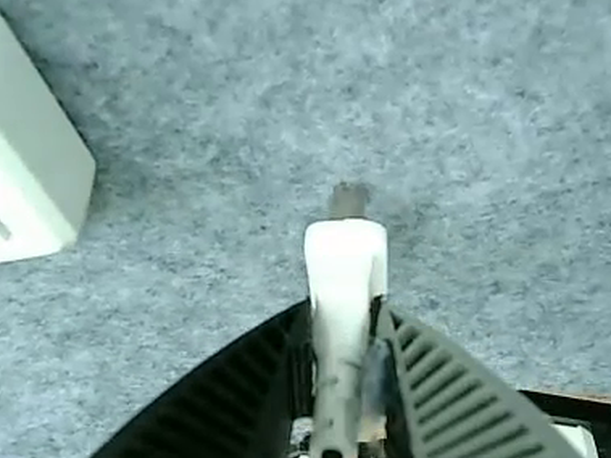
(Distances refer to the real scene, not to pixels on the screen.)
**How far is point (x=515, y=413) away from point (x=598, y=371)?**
10.9 cm

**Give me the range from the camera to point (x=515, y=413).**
9.8 cm

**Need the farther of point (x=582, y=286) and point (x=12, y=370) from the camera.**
point (x=12, y=370)

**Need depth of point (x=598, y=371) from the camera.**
19.3 cm

